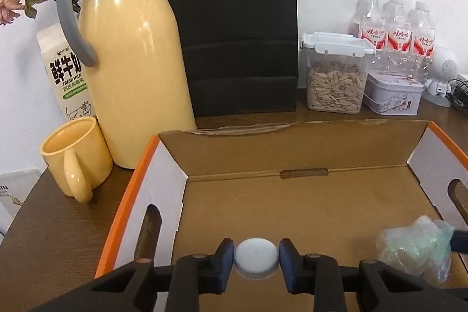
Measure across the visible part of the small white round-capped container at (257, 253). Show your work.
Real size ≈ 2.3 cm
Edge pixels: (256, 237), (256, 280)
Size in the image = 280 - 237 = 43 px
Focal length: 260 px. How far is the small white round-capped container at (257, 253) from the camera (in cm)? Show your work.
Distance from the camera = focal length · real size / size in the image = 260 · 2.3 / 43 = 13.9 cm
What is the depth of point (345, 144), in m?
0.282
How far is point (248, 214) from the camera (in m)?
0.262
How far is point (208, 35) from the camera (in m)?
0.354
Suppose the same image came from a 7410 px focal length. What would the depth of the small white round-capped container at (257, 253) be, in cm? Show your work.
Distance from the camera = focal length · real size / size in the image = 7410 · 2.3 / 43 = 396.3 cm
